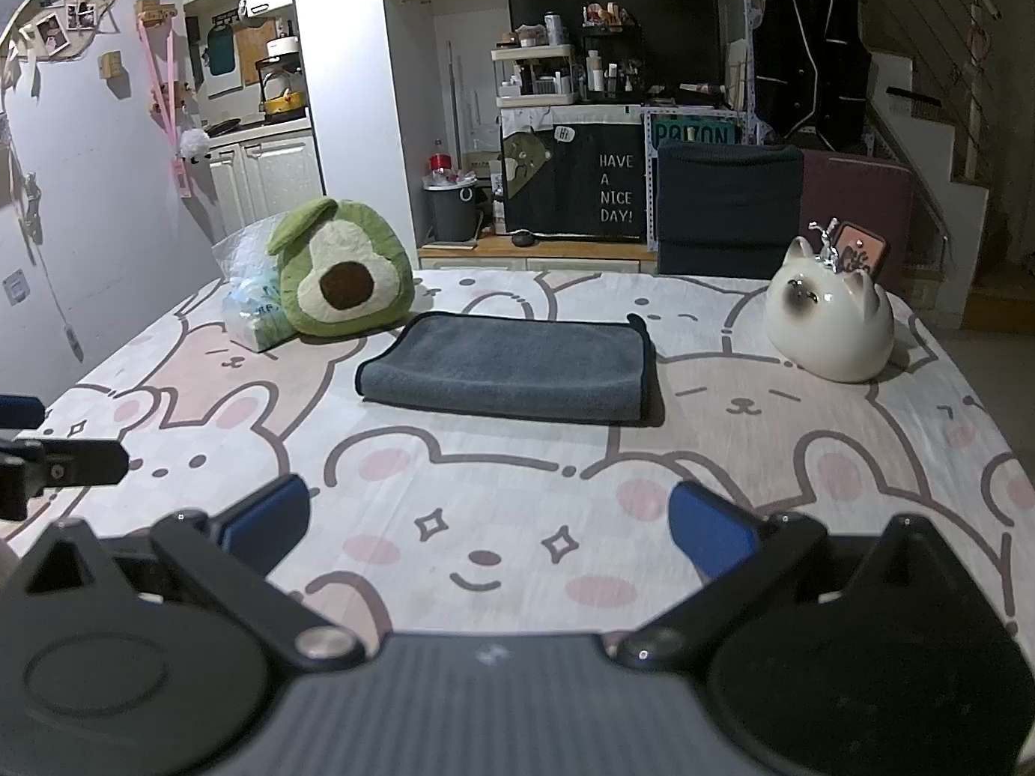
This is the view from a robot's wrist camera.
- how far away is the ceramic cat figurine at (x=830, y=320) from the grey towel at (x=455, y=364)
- about 40.7cm
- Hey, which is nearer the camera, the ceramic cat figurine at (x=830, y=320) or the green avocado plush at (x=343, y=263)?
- the ceramic cat figurine
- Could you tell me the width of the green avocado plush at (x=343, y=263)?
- about 16.9cm
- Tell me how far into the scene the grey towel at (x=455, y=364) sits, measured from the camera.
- about 60.9cm
